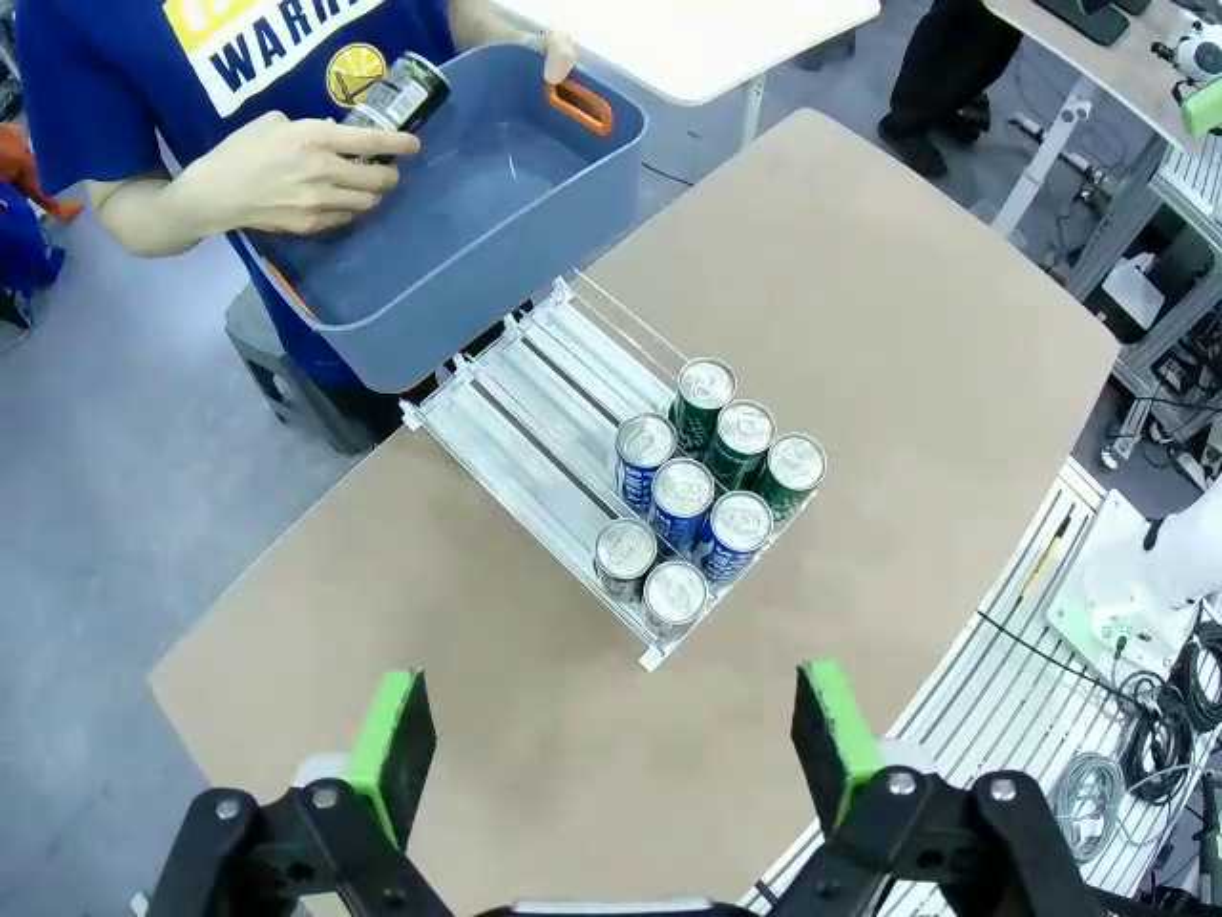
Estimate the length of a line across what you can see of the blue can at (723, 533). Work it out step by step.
True span ≈ 4.6 cm
Edges: (705, 525), (756, 550)
Span in pixels = √((756 - 705)² + (550 - 525)²) = 57 px
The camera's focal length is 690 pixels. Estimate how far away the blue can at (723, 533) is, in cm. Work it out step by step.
Distance = focal length · true span / span in pixels = 690 · 4.6 / 57 = 55.7 cm
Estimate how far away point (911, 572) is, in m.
0.67
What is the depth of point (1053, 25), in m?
1.09
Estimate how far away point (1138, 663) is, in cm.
72.2
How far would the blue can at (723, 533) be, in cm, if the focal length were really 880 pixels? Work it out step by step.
Distance = focal length · true span / span in pixels = 880 · 4.6 / 57 = 71.0 cm
